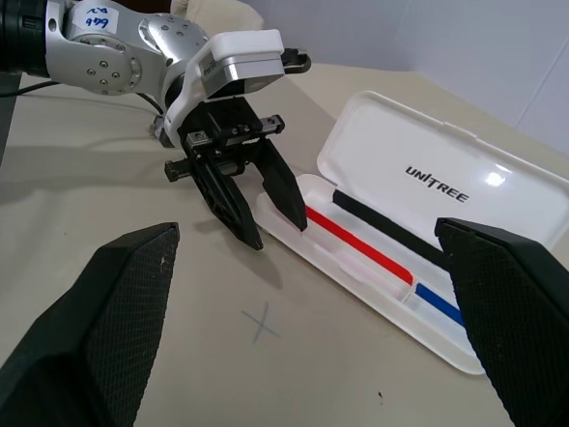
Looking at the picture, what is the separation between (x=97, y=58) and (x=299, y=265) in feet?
0.681

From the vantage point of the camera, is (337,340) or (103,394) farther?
(337,340)

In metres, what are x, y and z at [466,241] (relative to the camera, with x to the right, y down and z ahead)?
(0.042, 0.007, 0.090)

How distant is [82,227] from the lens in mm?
269

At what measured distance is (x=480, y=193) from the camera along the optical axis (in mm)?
302

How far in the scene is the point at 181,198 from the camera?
0.318 metres

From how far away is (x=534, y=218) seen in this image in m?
0.283

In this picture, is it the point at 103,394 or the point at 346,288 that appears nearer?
the point at 103,394

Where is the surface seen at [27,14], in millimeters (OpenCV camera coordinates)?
(-170, -132, 244)

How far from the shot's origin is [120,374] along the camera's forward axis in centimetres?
6.6

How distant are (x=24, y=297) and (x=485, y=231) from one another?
24.0cm

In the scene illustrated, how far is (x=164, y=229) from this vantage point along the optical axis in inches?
3.73

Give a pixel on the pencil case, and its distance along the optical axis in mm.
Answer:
(447, 185), 314 mm

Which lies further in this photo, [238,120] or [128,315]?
[238,120]

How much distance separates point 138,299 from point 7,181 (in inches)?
11.36

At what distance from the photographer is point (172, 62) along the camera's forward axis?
0.905ft

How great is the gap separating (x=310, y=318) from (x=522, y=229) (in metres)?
0.175

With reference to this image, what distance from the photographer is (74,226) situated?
269 millimetres
